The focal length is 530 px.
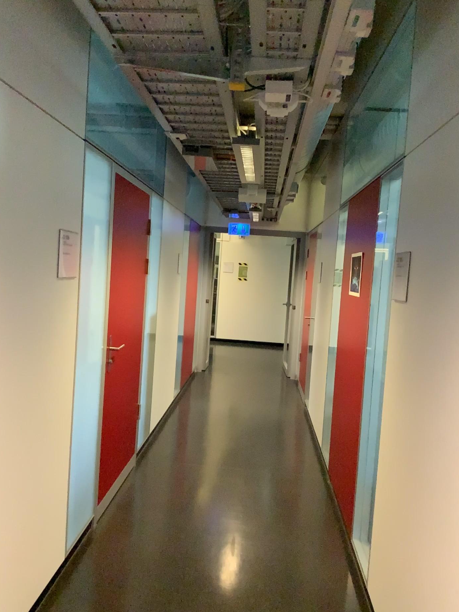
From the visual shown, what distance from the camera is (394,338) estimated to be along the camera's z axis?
2.32 metres

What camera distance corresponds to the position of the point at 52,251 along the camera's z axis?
218 centimetres

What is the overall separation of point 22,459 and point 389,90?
3.88 metres

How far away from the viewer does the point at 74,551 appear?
2.80 m

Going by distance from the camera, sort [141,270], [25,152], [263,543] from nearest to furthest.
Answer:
[25,152]
[263,543]
[141,270]

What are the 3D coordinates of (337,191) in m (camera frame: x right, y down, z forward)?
(0.97, -1.02, 4.71)

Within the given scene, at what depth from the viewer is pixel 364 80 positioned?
413cm

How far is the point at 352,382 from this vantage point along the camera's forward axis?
11.2 ft

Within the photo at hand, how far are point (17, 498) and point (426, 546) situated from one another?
150 centimetres

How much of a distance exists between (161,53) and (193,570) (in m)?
2.45

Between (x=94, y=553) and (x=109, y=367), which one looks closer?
(x=94, y=553)

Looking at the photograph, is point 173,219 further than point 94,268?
Yes

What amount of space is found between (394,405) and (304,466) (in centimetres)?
218

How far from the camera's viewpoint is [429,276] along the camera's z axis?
1.92 metres

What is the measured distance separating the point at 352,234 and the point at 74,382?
2.26m

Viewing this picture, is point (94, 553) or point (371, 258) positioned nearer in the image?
point (94, 553)

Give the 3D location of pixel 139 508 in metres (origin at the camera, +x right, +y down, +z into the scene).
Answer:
(-0.57, 1.29, 3.37)

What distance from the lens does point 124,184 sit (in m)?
3.22

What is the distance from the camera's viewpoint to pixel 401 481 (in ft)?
6.93

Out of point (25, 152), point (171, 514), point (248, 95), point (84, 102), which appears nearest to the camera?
point (25, 152)

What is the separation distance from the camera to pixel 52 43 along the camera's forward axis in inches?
80.4

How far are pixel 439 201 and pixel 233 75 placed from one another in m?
0.89

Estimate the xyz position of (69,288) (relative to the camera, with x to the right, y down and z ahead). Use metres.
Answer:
(-0.73, -0.08, 2.41)
